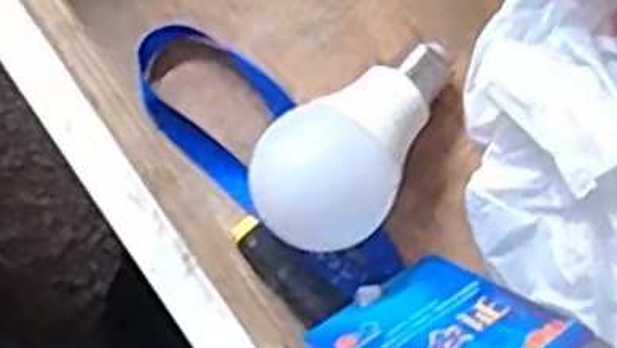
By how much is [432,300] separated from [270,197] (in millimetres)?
76

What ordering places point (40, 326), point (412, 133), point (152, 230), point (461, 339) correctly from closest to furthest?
point (152, 230)
point (461, 339)
point (412, 133)
point (40, 326)

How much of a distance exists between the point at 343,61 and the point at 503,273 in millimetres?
119

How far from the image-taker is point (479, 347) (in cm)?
39.8

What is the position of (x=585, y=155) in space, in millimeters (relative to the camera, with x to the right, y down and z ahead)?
(92, -6, 363)

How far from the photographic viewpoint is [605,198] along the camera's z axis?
36.9 centimetres

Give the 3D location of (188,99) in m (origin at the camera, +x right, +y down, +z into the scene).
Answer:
(-0.052, -0.032, 0.484)

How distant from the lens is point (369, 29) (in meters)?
0.485

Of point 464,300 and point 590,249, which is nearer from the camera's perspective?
point 590,249

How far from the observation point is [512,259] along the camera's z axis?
42.6 centimetres

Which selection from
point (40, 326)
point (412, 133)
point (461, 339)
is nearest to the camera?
point (461, 339)

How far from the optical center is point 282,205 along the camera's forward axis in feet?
1.436

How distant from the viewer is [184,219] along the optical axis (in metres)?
0.393

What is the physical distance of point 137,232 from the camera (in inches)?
14.26

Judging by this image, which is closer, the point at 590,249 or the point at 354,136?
the point at 590,249

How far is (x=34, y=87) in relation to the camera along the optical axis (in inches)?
14.69

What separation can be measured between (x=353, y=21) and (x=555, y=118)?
0.140m

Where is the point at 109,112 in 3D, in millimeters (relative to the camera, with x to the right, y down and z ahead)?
(-72, -22, 407)

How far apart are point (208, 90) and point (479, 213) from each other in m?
0.135

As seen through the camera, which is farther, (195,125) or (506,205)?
(195,125)

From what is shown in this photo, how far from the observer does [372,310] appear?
0.438 metres

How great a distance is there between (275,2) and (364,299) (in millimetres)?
139

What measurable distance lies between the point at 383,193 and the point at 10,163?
1.192ft
